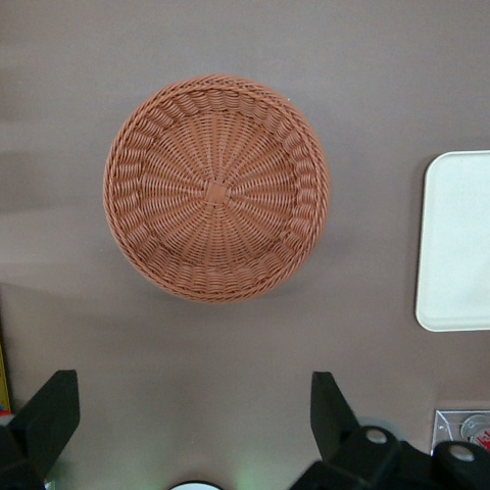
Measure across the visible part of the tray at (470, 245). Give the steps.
Actual size ≈ 26.6 cm
Edges: (482, 151), (482, 330)
Size in pixels = 330 − 151 = 179 px
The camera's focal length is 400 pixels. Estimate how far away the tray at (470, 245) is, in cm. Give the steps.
Depth = focal length × actual size / size in pixels = 400 × 26.6 / 179 = 59.4 cm
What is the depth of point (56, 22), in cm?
52.1
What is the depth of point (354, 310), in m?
0.603
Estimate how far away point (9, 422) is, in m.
0.113
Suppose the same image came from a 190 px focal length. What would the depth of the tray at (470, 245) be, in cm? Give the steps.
Depth = focal length × actual size / size in pixels = 190 × 26.6 / 179 = 28.2 cm
